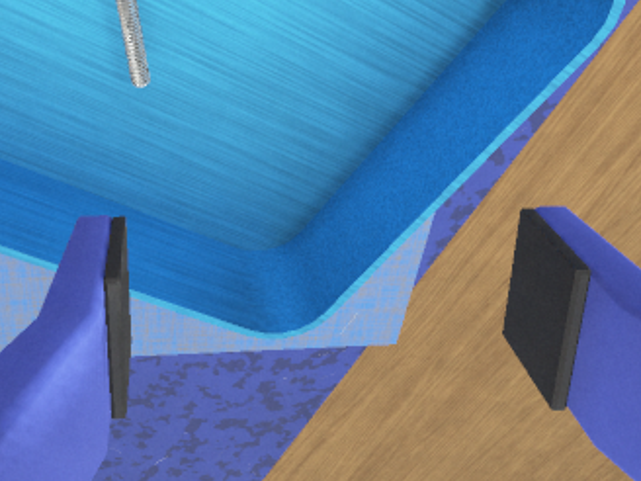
which farther the surface at x=245, y=356 or the surface at x=554, y=75: the surface at x=245, y=356
nearer to lens (the surface at x=456, y=429 / the surface at x=131, y=171): the surface at x=131, y=171
distance from the surface at x=456, y=429 to the surface at x=131, y=171: 1.59m
line length the surface at x=245, y=356 to the surface at x=554, y=75: 0.24m
